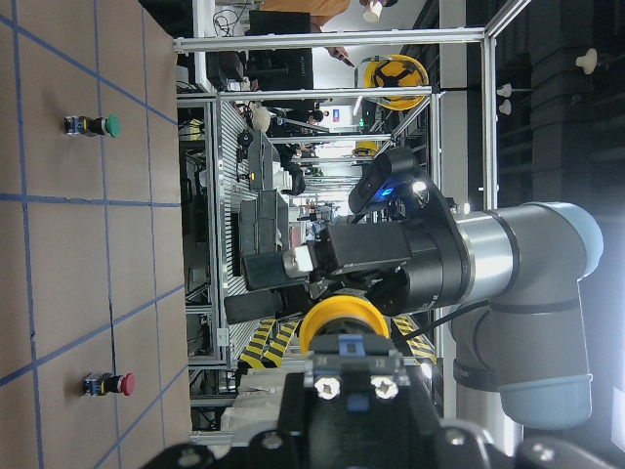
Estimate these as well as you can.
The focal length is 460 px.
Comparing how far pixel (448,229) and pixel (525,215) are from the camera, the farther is pixel (525,215).
